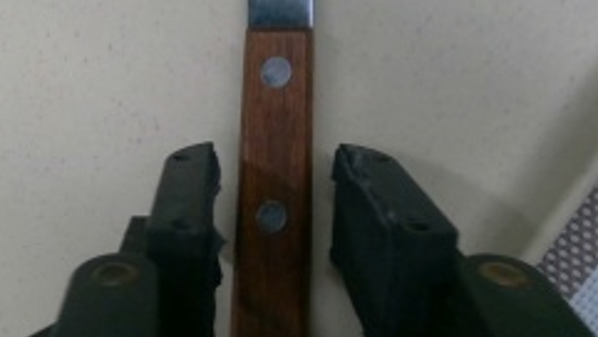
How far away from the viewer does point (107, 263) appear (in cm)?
6.8

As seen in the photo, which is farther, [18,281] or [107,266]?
[18,281]

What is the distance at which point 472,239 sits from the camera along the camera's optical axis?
11.4 cm

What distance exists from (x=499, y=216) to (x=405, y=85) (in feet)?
0.11

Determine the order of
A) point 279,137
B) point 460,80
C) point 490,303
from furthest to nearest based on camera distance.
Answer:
1. point 460,80
2. point 279,137
3. point 490,303

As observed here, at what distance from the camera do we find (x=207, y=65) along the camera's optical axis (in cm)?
11.5

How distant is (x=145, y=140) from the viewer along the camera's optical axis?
0.12m

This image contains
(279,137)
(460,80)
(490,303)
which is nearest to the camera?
(490,303)

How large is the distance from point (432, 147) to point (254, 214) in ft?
0.14

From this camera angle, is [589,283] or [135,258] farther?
[589,283]

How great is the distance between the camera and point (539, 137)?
112 millimetres

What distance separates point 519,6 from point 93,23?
3.54 inches

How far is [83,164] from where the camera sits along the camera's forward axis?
0.383 ft

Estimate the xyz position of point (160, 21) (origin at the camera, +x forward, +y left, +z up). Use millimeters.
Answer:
(115, 31, 33)

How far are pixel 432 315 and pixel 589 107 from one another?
0.06m

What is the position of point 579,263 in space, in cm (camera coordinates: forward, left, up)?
(11.6, -5.5, -1.9)

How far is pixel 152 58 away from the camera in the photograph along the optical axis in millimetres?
116

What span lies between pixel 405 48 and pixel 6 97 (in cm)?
9.0

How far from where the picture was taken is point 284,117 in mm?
93

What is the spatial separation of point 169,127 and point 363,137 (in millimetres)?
41

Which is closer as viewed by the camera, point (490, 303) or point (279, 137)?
point (490, 303)

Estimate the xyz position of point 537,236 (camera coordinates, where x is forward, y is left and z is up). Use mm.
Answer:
(109, -45, -13)

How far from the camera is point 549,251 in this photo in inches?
4.56
